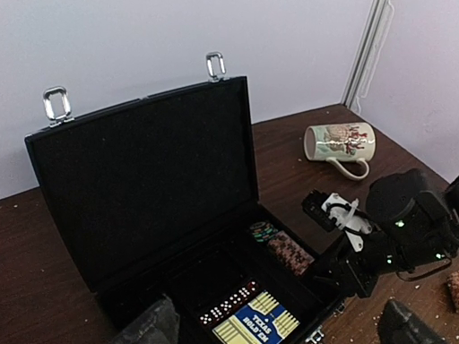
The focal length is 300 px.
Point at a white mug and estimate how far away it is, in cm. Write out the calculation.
Position in the image: (340, 141)
Endpoints: (305, 151), (374, 151)
Span in pixels = 374 - 305 = 69 px
Actual span: about 15.3 cm
Depth = focal length * actual span / span in pixels = 300 * 15.3 / 69 = 66.5 cm
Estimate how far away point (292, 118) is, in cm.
80.5
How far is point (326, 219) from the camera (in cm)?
36.2
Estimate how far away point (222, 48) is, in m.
0.570
